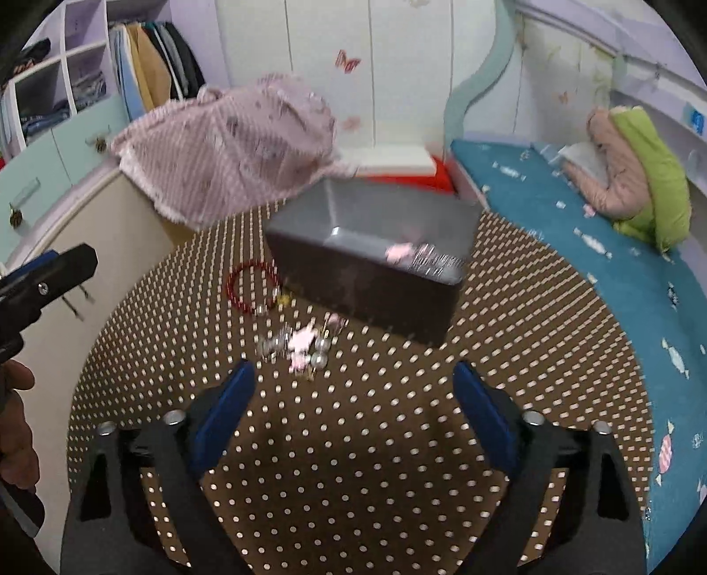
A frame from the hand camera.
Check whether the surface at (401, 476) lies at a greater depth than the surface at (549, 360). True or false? False
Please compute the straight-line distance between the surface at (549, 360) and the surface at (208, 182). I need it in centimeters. Straight line: 89.3 cm.
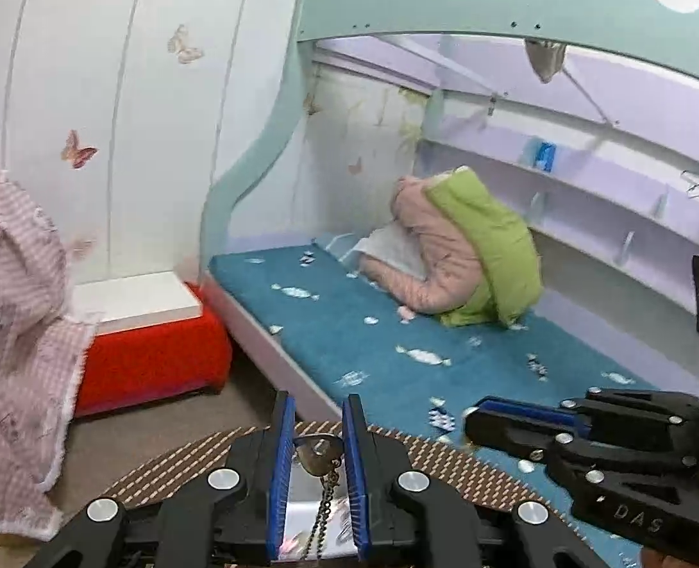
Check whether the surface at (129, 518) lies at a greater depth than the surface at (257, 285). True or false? False
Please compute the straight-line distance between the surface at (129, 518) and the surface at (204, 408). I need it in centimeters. Straight line: 141.0 cm.
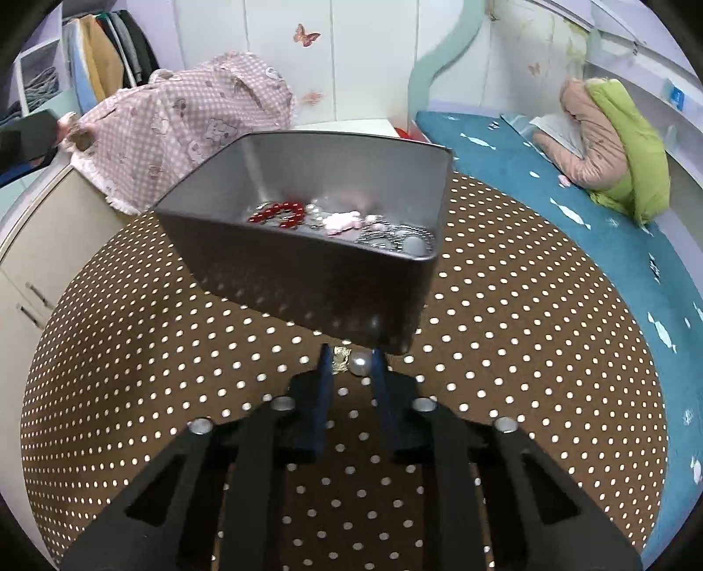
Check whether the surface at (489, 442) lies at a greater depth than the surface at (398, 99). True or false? False
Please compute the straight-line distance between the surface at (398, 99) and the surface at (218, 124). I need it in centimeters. Straight line: 91.9 cm.
